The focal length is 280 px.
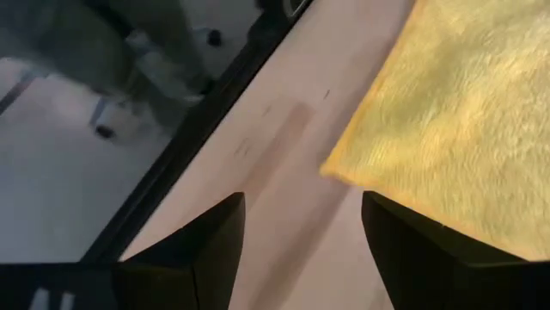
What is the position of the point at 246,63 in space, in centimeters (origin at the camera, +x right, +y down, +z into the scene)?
(-2.3, -6.6, 19.8)

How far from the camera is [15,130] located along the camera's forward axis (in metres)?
0.92

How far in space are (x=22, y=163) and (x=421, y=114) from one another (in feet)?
3.80

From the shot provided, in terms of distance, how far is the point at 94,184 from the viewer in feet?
2.72

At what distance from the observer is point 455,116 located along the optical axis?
0.16 metres

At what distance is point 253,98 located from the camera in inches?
7.45

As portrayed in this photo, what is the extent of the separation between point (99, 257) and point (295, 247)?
12.1 centimetres

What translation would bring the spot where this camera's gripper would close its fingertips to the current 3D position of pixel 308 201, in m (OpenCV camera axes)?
(0.007, 0.007, 0.053)

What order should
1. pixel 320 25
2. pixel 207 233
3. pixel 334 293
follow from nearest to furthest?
pixel 207 233
pixel 334 293
pixel 320 25

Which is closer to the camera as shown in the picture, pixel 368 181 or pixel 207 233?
pixel 207 233

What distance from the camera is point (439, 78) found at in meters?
0.17

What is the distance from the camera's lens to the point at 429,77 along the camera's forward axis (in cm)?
17.4

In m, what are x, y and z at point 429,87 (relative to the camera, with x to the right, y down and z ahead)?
(0.093, -0.043, 0.172)

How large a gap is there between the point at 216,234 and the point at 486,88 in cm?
18.1

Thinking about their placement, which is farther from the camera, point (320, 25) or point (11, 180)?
point (11, 180)

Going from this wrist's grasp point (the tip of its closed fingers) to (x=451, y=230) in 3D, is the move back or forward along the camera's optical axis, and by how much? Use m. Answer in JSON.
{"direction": "back", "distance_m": 0.035}

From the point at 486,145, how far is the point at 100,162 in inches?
37.42

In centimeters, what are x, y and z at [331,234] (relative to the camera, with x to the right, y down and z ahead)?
(2.9, 4.3, 15.5)

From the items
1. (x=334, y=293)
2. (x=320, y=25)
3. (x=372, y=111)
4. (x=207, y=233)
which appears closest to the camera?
(x=207, y=233)

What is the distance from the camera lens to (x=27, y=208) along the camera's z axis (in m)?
0.84

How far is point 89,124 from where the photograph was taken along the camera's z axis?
87.5 cm

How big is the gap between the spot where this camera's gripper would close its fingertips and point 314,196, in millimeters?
55

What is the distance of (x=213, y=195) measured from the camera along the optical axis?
173 millimetres

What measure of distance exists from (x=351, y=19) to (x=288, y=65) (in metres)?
0.06

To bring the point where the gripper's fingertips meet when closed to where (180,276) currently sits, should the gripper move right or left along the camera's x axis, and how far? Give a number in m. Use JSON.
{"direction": "left", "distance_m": 0.029}

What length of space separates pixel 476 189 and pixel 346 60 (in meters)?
0.11
